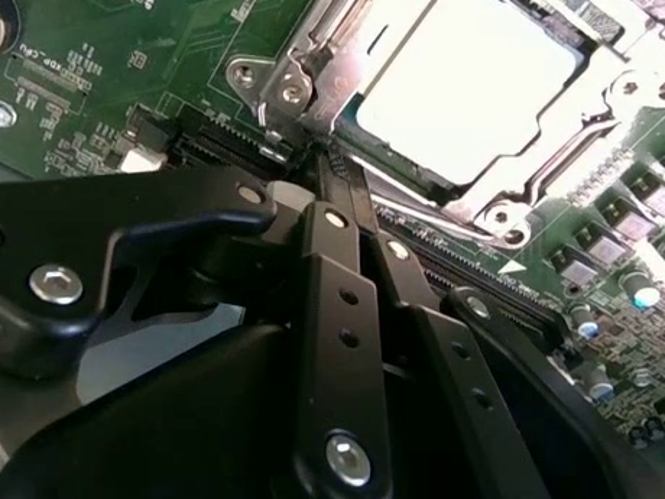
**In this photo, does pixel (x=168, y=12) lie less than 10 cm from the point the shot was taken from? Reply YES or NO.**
NO

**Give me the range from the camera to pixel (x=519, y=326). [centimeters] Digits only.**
20.1

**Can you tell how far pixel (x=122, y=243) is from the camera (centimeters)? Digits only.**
8.6

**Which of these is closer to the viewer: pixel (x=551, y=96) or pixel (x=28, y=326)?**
pixel (x=28, y=326)

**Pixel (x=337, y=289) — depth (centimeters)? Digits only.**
9.6

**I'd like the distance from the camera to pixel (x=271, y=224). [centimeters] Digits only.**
11.6

